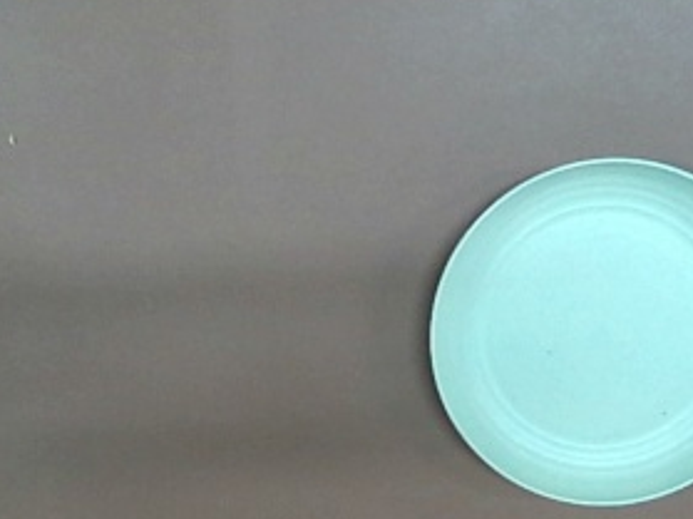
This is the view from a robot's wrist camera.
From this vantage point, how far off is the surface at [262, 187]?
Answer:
628 mm
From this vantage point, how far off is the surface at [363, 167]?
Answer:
618 mm
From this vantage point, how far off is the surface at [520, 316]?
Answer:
612 mm
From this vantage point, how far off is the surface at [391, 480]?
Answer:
646 mm
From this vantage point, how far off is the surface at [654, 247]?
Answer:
595 mm
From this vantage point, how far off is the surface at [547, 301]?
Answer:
609 mm
